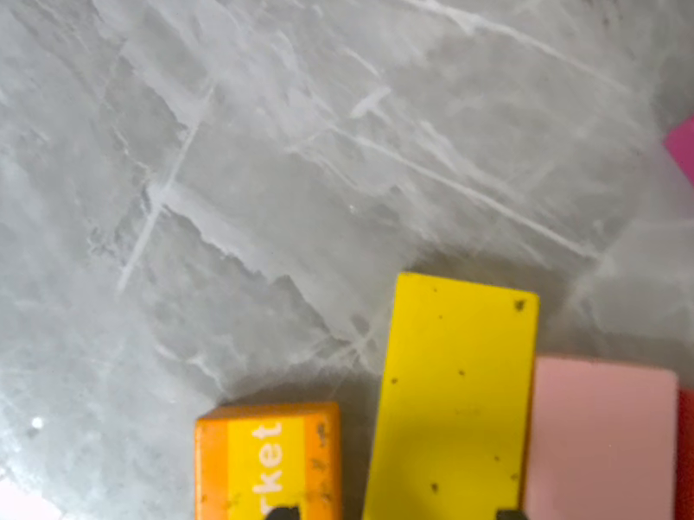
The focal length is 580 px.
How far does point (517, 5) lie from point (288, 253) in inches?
3.13

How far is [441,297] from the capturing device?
0.397 feet

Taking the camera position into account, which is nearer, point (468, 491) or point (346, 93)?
point (468, 491)

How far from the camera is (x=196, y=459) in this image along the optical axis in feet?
0.41

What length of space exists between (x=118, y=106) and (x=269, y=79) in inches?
1.43

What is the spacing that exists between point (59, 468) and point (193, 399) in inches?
1.27

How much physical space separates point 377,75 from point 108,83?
6.5 cm

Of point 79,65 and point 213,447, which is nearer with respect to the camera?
point 213,447

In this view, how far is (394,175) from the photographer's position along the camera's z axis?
0.450ft

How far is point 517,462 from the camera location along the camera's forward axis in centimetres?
11.8

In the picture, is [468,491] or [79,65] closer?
[468,491]

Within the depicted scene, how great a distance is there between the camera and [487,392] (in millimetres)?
119

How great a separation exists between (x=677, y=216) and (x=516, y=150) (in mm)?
41

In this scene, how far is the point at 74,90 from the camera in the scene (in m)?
0.14

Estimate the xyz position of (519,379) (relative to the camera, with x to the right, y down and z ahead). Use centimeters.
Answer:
(3.6, 2.2, 11.9)

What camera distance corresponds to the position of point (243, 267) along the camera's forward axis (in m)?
0.14

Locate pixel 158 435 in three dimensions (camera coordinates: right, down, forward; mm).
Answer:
(-41, 36, 138)

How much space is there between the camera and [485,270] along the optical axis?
13.5 centimetres

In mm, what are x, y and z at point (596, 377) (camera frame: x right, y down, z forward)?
(52, 22, 118)

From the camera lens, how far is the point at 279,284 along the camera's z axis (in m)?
0.14

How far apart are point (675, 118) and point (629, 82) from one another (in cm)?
1.4
